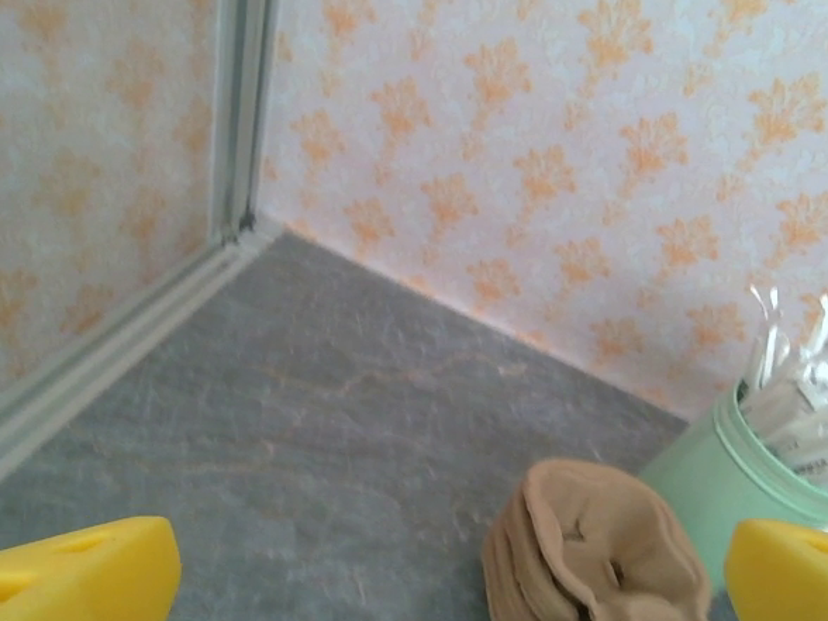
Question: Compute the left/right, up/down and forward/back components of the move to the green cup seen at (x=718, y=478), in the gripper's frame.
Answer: Right by 175 mm, then down by 166 mm, then forward by 217 mm

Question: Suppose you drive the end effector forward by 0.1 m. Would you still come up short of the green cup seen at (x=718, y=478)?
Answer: Yes

